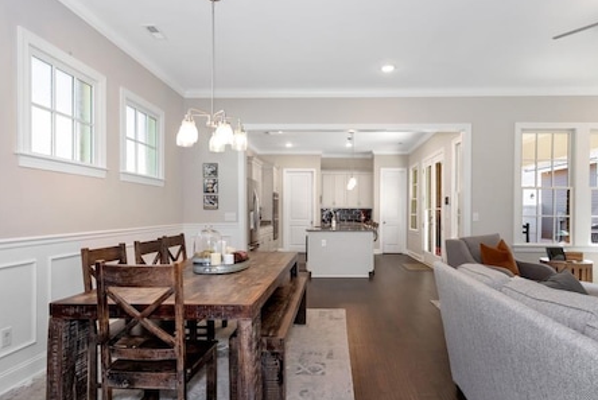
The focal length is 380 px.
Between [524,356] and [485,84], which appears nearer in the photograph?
[524,356]

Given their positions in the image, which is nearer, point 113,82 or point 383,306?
point 113,82

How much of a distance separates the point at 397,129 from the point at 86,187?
392 cm

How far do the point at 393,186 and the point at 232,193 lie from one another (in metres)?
5.57

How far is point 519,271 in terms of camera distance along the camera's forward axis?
3743 millimetres

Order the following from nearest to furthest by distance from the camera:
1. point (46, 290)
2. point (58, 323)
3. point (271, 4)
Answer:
point (58, 323) → point (46, 290) → point (271, 4)

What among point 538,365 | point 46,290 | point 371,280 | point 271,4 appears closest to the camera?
point 538,365

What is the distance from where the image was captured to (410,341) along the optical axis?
10.6 feet

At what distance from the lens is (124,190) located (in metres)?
3.79

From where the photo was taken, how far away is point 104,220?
344cm

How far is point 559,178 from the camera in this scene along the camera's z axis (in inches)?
205

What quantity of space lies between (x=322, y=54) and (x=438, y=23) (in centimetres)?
118

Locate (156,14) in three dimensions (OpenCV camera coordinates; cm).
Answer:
(-121, -157, 334)

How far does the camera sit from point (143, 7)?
10.6ft

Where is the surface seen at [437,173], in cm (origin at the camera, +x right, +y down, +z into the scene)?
(277, -51, 757)

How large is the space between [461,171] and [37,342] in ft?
17.8

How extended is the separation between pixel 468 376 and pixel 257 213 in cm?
554

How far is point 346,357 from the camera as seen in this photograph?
2842mm

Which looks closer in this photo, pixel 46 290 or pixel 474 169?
pixel 46 290

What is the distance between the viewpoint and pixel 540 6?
10.3ft

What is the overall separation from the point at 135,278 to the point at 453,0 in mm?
3083

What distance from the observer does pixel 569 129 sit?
514 centimetres

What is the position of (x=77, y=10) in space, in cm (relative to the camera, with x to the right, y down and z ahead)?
(-179, -152, 316)
